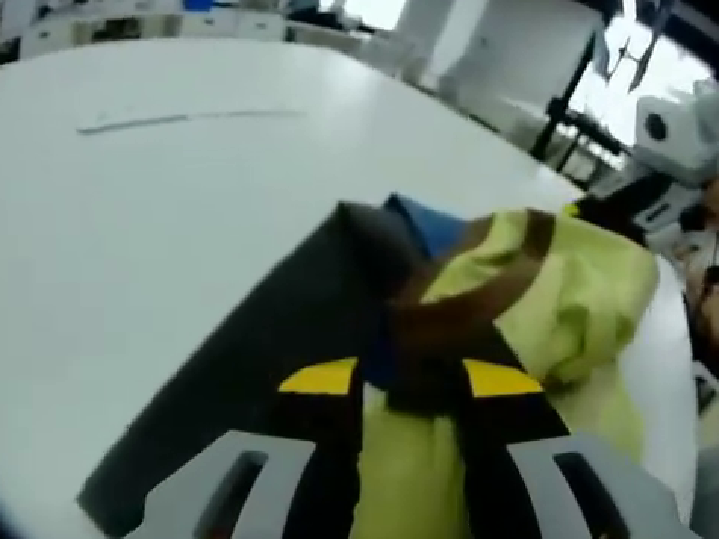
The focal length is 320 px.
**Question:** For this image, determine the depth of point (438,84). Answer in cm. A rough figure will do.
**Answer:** About 316 cm

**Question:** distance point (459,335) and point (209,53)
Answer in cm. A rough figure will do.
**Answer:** About 69 cm

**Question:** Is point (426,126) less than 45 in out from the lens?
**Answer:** Yep

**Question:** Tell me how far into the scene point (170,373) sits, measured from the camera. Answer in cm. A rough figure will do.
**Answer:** About 11 cm

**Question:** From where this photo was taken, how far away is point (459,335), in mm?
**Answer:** About 128 mm

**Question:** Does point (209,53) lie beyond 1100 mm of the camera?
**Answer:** Nope

